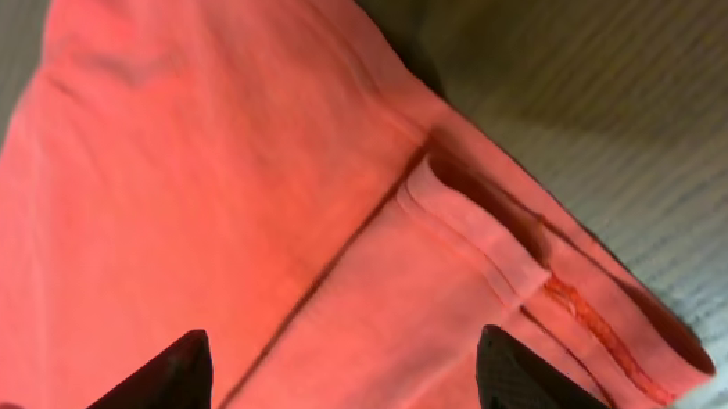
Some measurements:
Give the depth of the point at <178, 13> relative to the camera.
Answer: 19.9cm.
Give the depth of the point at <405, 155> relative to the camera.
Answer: 17.2cm.
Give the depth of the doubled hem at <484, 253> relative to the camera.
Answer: 16.8cm.
